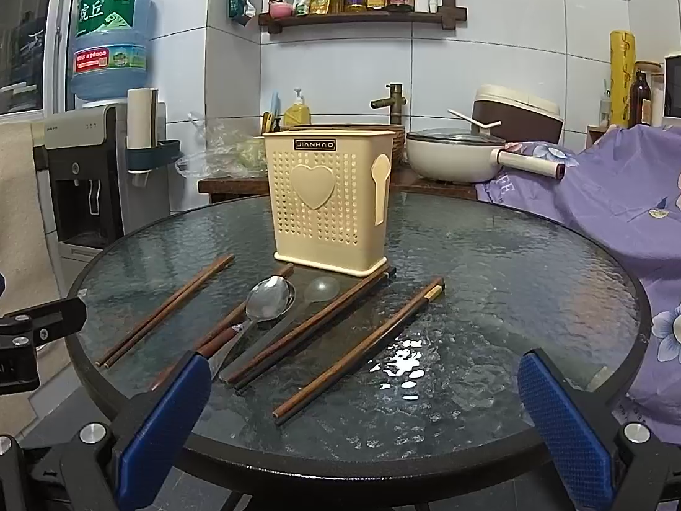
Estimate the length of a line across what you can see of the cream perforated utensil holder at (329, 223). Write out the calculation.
True size ≈ 13.8 cm
Opposite edges: (271, 200), (387, 203)
Size in pixels = √((387 - 271)² + (203 - 200)²) = 116 px
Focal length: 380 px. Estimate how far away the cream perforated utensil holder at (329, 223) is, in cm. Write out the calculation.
Distance from the camera = focal length · true size / size in pixels = 380 · 13.8 / 116 = 45.2 cm
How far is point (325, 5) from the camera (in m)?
1.185
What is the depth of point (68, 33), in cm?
87.9
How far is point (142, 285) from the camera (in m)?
0.392
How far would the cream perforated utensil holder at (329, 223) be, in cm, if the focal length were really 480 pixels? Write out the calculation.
Distance from the camera = focal length · true size / size in pixels = 480 · 13.8 / 116 = 57.1 cm
